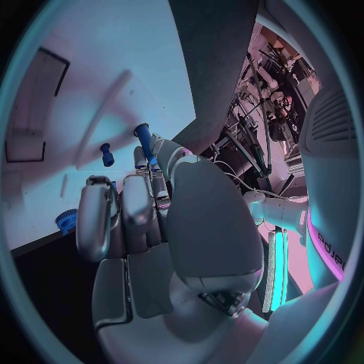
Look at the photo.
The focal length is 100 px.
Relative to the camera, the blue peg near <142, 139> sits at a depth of 0.115 m.
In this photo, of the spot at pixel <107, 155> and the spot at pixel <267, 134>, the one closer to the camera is the spot at pixel <107, 155>.
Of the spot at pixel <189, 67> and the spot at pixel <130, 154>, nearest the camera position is the spot at pixel <189, 67>.
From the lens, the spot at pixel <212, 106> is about 0.207 m away.
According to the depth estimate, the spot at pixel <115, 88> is 0.063 m from the camera.
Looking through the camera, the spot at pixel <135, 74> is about 0.065 m away.
